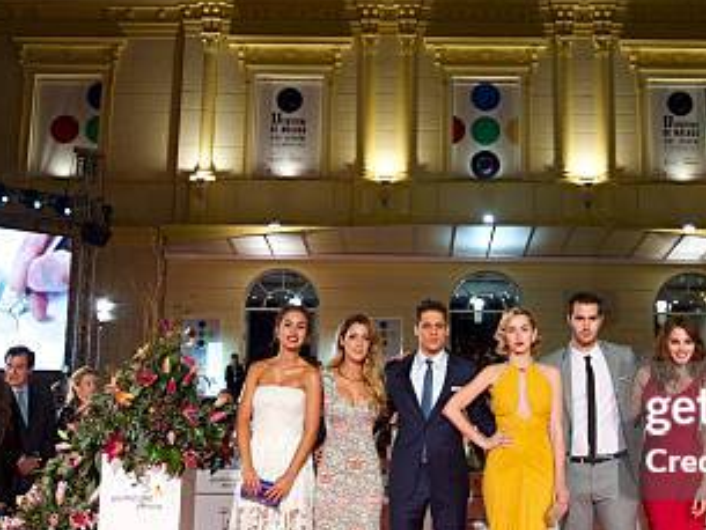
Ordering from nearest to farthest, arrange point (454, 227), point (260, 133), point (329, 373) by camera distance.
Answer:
point (329, 373), point (454, 227), point (260, 133)

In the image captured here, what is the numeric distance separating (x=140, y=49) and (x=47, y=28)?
205cm

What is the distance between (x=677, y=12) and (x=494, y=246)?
6740mm

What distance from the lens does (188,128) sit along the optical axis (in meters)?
20.5

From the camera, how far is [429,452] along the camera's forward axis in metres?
5.13

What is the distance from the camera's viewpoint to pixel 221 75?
67.9 feet

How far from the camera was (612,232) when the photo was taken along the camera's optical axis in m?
17.1

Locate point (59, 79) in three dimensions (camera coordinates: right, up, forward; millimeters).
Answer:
(-6270, 4008, 21516)

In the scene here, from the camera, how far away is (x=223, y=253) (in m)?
20.1

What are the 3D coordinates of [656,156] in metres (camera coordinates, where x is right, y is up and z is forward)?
(6.49, 2.35, 19.48)

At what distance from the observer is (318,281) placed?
65.9 ft

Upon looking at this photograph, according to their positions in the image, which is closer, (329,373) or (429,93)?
(329,373)

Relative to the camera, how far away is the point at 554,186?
19.3 metres

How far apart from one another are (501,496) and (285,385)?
51.3 inches

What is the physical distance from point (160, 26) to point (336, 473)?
695 inches

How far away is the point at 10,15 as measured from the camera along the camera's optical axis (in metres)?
21.7

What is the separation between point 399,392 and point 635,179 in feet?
50.3

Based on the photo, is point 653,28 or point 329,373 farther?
point 653,28

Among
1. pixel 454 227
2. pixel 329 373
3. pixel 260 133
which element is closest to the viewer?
pixel 329 373

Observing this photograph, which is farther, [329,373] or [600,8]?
[600,8]

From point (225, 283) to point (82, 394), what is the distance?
12.5m

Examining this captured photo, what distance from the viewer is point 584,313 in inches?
195

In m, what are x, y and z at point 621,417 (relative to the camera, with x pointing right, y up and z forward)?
(1.46, -0.83, 4.95)
